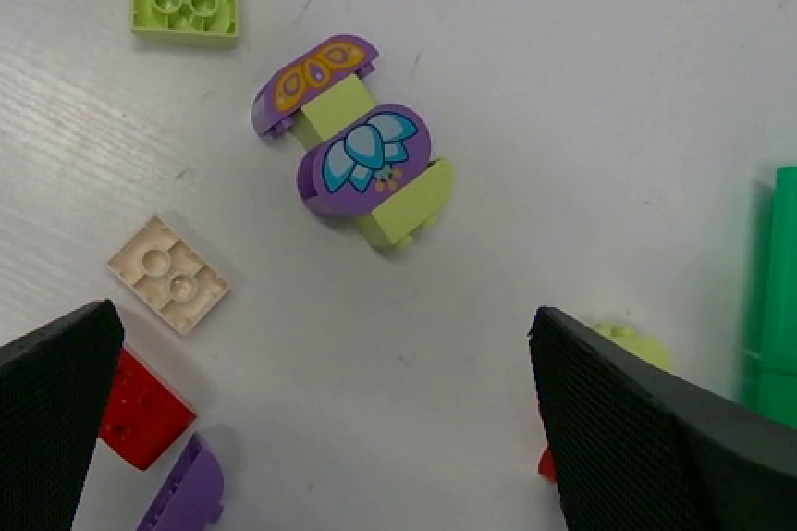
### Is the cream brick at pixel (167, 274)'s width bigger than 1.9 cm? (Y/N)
Y

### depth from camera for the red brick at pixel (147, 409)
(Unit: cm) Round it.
29 cm

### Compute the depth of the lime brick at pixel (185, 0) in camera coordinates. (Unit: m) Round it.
0.33 m

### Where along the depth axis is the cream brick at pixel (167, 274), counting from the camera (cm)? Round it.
32 cm

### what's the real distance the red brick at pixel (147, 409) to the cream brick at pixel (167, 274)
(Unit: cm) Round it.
6 cm

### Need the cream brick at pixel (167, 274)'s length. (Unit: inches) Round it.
2 in

